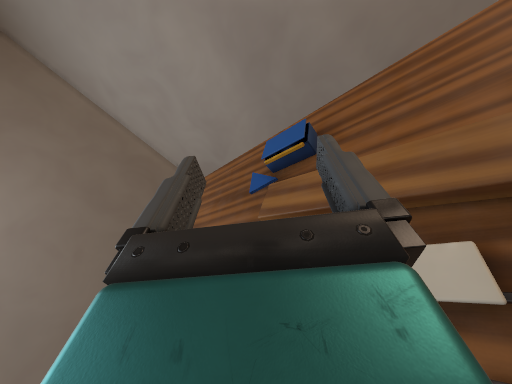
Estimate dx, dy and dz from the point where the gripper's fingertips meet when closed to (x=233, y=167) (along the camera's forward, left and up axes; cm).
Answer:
(65.2, 9.8, 8.1)

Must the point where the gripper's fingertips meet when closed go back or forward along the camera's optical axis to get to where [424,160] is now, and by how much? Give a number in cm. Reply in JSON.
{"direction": "forward", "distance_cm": 9.3}

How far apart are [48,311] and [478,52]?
7.480ft

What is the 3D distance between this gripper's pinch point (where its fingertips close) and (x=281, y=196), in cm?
25.8

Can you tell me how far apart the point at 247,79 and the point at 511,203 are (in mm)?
1459

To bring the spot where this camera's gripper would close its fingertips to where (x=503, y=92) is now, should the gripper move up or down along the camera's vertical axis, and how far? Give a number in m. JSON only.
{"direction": "up", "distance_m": 0.115}

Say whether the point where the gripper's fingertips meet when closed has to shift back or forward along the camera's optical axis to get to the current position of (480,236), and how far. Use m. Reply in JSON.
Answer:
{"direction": "forward", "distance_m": 0.039}

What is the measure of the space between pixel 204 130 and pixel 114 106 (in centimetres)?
91.1

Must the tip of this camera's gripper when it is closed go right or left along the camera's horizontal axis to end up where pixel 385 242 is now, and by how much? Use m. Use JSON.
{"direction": "right", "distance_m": 0.037}

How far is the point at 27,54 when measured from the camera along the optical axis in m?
1.56

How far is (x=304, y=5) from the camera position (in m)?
1.00

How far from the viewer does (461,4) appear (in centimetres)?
88.3

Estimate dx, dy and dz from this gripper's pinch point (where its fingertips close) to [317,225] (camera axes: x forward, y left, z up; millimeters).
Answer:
(-88, -20, -36)

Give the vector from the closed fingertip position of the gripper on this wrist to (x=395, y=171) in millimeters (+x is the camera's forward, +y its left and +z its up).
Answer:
(111, -196, 4)

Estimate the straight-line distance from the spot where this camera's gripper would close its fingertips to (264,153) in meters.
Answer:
0.38

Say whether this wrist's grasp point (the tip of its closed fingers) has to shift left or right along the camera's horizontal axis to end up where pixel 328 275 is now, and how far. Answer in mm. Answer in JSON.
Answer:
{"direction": "right", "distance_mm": 19}

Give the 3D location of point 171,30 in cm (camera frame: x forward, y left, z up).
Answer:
(122.3, 55.7, 106.4)

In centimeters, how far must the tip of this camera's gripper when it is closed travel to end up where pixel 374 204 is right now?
9.4

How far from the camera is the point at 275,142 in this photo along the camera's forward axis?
52.0 centimetres

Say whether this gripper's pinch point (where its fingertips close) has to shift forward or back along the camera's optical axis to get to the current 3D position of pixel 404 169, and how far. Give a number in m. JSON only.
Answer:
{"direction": "forward", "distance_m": 0.104}
